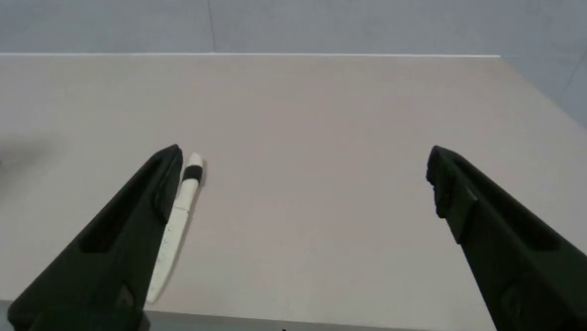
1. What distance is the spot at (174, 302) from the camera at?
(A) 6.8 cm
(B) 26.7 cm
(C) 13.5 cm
(B) 26.7 cm
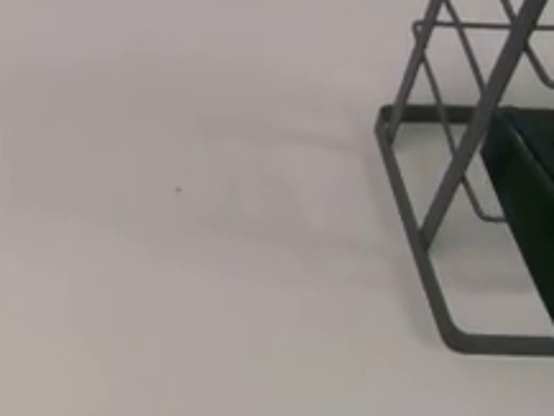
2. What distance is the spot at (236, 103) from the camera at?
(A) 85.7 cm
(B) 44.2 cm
(B) 44.2 cm
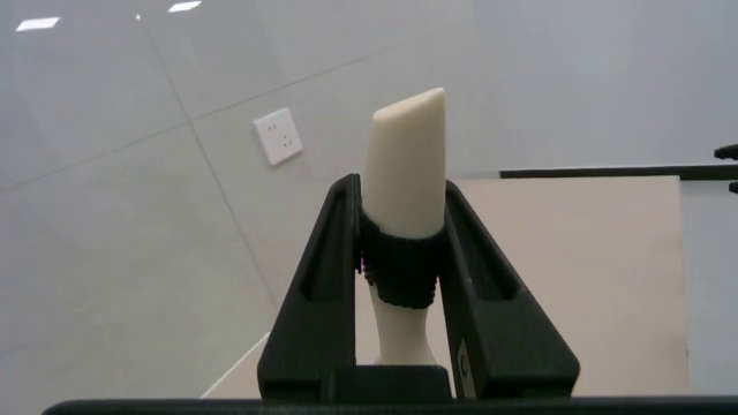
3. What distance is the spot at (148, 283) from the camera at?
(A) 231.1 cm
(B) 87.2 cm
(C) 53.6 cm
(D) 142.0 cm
(C) 53.6 cm
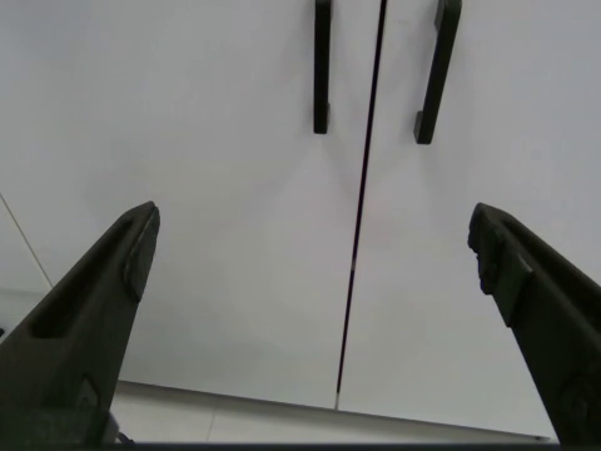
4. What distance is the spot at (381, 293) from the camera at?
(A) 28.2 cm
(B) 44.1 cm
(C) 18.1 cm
(B) 44.1 cm
